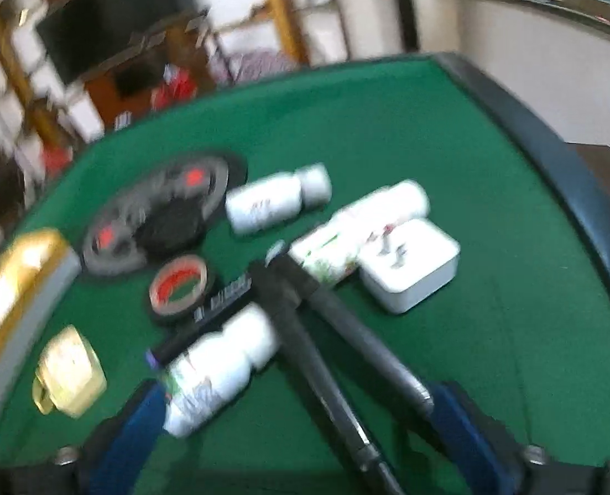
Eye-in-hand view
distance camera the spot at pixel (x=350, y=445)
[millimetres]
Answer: Its depth is about 121 millimetres.
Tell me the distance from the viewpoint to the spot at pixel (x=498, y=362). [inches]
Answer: That's 5.8 inches.
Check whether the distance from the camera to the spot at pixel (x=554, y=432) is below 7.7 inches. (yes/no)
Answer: yes
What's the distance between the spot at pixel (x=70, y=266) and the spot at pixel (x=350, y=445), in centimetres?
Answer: That's roughly 33.0 centimetres.
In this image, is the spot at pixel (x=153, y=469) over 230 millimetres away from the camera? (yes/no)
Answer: no
